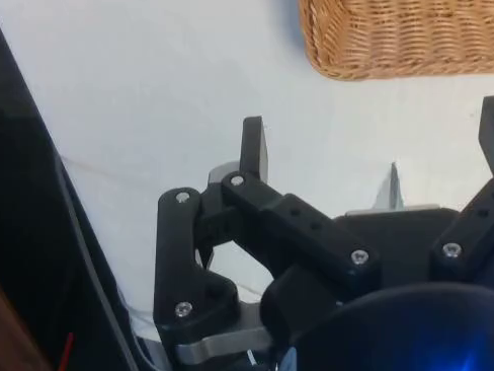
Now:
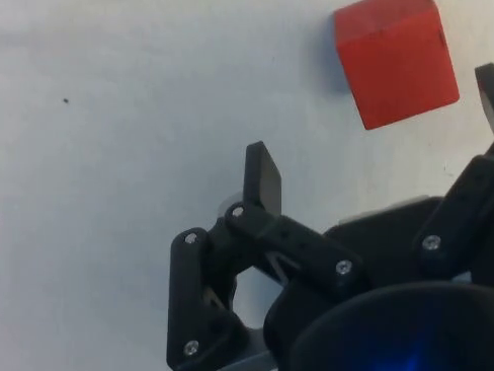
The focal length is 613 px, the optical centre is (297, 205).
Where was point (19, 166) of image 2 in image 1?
out of view
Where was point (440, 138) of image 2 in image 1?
out of view
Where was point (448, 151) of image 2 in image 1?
out of view
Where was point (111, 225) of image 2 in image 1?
out of view
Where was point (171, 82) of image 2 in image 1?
out of view
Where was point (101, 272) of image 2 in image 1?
out of view
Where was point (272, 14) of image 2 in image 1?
out of view
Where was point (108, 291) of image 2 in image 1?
out of view
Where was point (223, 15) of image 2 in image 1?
out of view
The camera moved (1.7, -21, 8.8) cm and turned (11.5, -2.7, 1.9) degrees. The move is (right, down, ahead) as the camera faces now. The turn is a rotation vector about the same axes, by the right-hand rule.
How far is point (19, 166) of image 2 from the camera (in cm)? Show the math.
Same point in image 1: out of view, so can't triangulate
Depth ≈ 39.2 cm
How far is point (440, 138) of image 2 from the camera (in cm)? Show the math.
Same point in image 1: out of view, so can't triangulate
Depth ≈ 36.8 cm
